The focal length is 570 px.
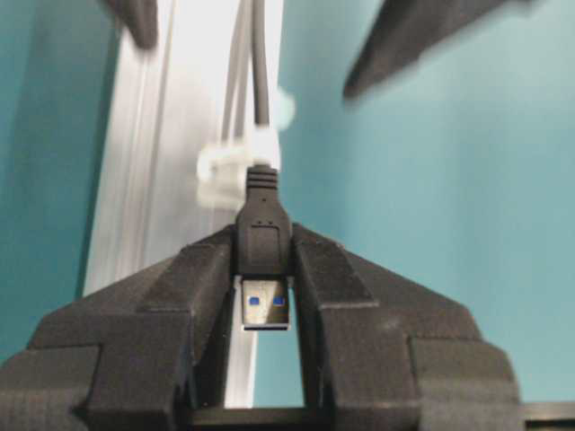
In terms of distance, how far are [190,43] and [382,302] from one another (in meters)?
0.171

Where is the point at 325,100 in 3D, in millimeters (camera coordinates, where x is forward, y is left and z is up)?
(247, -21, 48)

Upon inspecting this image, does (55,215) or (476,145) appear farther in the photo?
(476,145)

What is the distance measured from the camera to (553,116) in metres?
0.258

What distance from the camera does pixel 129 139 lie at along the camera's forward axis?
21.3 centimetres

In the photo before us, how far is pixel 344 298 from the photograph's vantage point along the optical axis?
0.293 feet

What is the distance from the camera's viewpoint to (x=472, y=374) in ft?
0.231

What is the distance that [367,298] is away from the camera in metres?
0.089

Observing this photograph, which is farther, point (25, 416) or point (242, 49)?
point (242, 49)

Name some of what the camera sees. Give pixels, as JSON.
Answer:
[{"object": "ring", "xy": [235, 162]}, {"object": "USB cable", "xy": [262, 229]}]

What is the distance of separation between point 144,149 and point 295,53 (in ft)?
0.270

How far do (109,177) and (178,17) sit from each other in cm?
7.3

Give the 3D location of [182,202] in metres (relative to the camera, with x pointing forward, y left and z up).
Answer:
(0.210, 0.034, 0.003)

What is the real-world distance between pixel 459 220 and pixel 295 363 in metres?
0.091

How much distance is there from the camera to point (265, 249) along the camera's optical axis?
5.82 inches

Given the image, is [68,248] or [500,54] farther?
[500,54]

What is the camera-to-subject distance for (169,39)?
0.228 meters

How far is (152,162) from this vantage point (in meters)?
0.213
